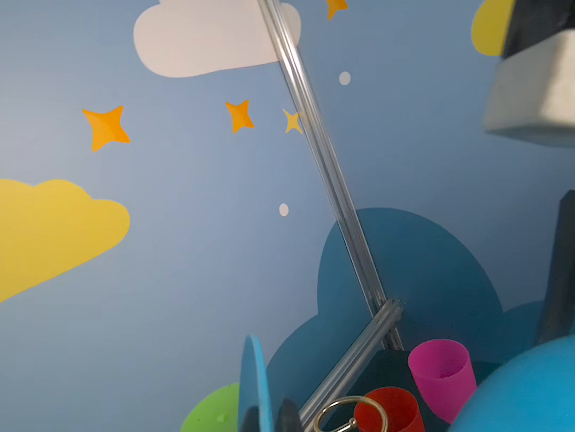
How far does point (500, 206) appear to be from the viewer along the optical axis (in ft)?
2.139

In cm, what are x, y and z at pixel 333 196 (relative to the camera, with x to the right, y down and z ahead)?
(10.0, -3.9, 82.9)

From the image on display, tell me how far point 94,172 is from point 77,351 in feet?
0.717

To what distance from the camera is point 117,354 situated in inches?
18.70

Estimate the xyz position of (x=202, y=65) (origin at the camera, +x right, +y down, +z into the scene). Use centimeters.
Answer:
(-15.4, -24.6, 62.8)

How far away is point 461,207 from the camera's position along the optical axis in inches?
27.34

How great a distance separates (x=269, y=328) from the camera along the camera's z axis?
0.664 metres

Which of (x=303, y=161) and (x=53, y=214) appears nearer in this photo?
(x=53, y=214)

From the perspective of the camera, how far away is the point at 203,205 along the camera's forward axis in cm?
59.7

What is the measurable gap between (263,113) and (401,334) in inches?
23.01

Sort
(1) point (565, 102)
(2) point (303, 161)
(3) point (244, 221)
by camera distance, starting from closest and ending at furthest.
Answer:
(1) point (565, 102) < (3) point (244, 221) < (2) point (303, 161)

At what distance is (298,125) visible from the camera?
0.787 meters

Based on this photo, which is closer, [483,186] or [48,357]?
[48,357]

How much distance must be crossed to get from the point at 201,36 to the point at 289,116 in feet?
0.760

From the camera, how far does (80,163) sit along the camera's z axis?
471mm

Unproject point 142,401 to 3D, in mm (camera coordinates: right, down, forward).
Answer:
(-204, 240, 491)

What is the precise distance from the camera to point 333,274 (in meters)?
0.809

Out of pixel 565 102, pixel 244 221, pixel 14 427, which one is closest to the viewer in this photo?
pixel 565 102

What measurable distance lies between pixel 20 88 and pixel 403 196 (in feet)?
2.189

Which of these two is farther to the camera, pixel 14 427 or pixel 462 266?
pixel 462 266

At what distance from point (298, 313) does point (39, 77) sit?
56.0cm

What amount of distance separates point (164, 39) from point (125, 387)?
1.638 feet

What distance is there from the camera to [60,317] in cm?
43.4
